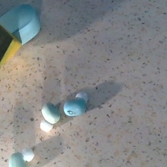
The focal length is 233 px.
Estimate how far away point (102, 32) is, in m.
0.265
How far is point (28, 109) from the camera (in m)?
0.243
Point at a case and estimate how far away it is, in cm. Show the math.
Location: (23, 21)
Edges: (11, 9), (33, 37)
Size in the image = sqrt((33 - 11)^2 + (37 - 9)^2) = 36 px
True size: about 4.4 cm
Distance = focal length * true size / size in the image = 233 * 4.4 / 36 = 28.5 cm
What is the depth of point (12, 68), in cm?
27.2
